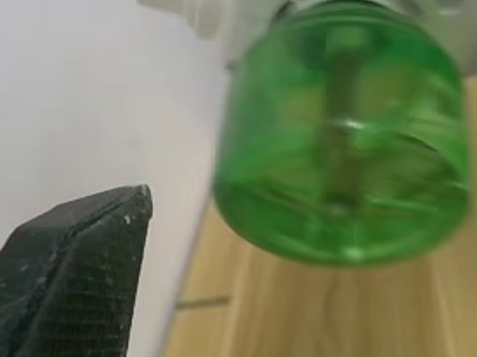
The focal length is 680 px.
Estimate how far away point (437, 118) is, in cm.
10.5
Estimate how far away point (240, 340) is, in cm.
44.4
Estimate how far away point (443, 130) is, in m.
0.105
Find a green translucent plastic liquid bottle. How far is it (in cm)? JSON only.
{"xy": [344, 151], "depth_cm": 10.5}
